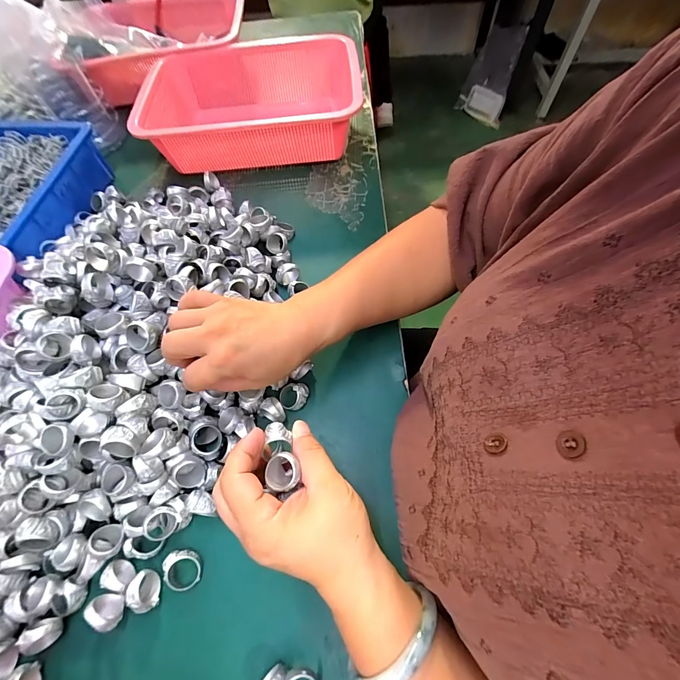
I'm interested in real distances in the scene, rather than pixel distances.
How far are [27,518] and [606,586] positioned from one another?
0.367 meters

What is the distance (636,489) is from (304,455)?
17.3 centimetres

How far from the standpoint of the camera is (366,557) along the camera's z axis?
8.11 inches

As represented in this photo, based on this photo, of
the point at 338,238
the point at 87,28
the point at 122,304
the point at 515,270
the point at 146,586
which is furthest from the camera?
the point at 87,28

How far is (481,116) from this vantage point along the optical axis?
74.16 inches

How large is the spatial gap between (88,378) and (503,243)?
0.345 metres

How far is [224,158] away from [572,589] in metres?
0.544

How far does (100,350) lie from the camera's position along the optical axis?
29.9 centimetres

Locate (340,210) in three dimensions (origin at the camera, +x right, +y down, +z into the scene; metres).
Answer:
(0.000, -0.172, 0.455)

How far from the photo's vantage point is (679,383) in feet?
0.458

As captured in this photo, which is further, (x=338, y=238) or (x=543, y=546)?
(x=338, y=238)

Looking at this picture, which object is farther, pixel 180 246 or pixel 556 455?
pixel 180 246

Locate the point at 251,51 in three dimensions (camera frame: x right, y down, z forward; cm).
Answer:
(-13.6, -44.1, 52.2)

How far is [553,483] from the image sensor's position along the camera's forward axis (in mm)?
160

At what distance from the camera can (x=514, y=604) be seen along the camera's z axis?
6.08 inches

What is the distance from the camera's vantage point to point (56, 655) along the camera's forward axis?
25.4cm

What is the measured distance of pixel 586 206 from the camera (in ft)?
0.612

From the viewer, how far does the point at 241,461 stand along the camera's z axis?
21.7 cm

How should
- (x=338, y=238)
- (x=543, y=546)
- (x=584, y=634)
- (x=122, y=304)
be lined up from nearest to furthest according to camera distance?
(x=584, y=634) < (x=543, y=546) < (x=122, y=304) < (x=338, y=238)

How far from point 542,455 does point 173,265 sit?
324mm

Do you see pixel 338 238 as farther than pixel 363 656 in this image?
Yes

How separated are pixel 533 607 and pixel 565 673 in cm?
2.1

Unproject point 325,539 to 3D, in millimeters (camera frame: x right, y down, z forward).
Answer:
(-9, 119, 204)
